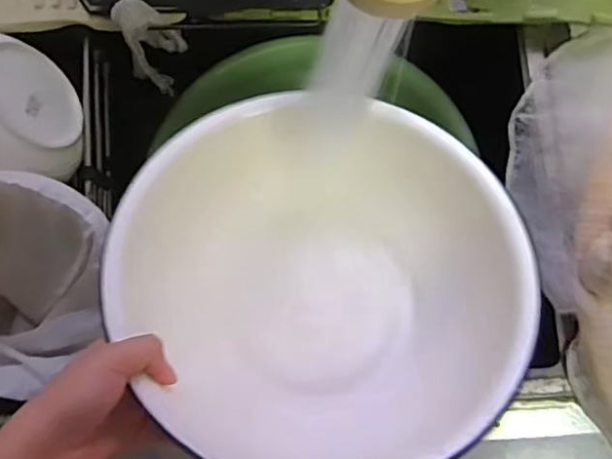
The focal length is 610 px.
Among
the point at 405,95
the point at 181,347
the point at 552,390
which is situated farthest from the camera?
the point at 405,95

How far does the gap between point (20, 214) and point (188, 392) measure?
0.652ft

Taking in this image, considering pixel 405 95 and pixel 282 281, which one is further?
pixel 405 95

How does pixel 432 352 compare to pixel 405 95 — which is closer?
pixel 432 352

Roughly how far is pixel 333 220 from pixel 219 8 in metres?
0.238

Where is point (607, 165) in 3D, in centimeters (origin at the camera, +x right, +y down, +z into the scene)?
(25.8, -5.6, 54.5)

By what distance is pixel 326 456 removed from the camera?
0.490 meters

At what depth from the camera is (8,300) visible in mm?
557

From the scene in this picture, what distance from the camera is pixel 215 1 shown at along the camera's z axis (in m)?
0.563

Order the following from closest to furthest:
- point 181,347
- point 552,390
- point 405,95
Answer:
point 181,347
point 552,390
point 405,95

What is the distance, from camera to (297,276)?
19.81 inches

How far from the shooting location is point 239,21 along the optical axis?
1.829 feet

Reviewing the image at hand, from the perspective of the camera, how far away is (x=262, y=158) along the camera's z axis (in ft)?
1.573

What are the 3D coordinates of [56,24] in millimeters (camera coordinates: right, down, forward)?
(-234, -192, 547)

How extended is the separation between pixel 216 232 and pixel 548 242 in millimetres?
282

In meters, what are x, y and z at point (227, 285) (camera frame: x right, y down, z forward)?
(-0.063, 0.045, 0.490)

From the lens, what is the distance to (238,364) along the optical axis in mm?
490

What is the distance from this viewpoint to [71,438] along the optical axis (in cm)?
33.7

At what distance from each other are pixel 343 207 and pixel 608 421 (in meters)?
0.276

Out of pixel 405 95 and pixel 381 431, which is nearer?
pixel 381 431

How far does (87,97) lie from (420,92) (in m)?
0.336

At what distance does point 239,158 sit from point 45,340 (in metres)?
0.236

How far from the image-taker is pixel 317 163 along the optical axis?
0.487 meters
